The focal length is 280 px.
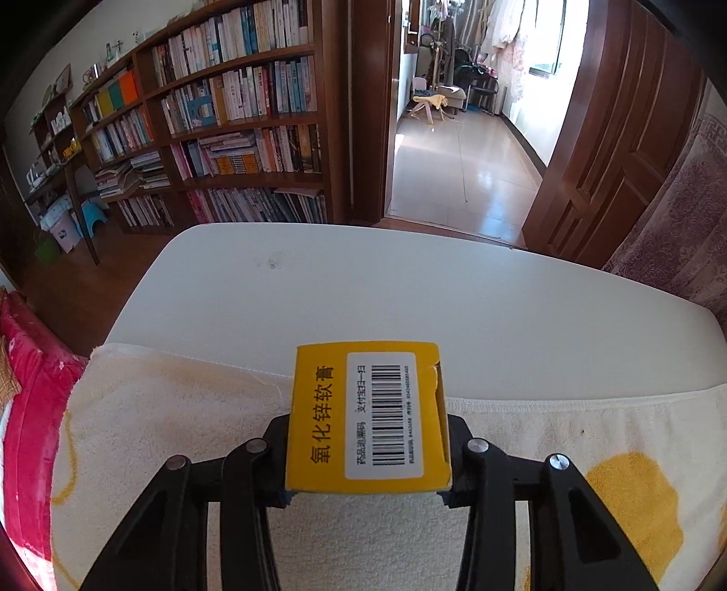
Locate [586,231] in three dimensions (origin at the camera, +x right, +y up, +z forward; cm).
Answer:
(73.9, 30.1, 69.9)

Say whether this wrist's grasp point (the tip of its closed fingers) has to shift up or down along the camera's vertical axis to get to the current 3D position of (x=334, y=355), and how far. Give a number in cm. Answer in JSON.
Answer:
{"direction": "up", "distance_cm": 2.4}

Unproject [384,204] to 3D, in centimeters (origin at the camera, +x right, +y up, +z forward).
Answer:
(7.4, 53.3, 120.6)

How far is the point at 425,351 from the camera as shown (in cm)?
8.3

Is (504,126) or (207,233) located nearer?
(207,233)

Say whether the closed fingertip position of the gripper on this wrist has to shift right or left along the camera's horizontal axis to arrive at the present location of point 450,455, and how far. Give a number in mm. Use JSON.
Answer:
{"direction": "right", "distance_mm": 25}

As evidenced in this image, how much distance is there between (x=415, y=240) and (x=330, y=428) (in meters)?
0.170

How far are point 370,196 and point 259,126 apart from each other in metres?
0.574

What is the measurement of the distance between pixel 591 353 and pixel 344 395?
6.97 inches

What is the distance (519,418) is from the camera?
124 mm

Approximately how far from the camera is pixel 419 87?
7.251 feet

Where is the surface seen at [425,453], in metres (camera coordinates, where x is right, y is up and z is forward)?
(0.015, -0.035, 0.067)

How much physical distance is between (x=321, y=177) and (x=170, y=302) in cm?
91.8

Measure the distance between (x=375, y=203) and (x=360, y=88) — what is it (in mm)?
535

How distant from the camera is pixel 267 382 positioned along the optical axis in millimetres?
132

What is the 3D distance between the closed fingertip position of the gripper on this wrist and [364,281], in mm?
78

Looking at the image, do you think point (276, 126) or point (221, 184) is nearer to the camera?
point (276, 126)

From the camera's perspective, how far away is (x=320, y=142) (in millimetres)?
779

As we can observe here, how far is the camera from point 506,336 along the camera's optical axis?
0.156m

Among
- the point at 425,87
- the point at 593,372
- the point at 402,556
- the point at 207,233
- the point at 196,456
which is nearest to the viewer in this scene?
the point at 402,556

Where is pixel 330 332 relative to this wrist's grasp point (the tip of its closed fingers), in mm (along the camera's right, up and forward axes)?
(-21, 28, 26)

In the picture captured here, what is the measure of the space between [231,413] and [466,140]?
2.945 meters

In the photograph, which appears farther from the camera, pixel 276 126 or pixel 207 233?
pixel 276 126

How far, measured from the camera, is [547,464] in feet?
0.208

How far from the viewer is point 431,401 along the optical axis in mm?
75

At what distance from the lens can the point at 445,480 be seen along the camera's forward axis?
0.207 ft

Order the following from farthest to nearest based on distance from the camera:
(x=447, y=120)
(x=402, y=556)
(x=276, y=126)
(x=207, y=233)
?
1. (x=447, y=120)
2. (x=276, y=126)
3. (x=207, y=233)
4. (x=402, y=556)
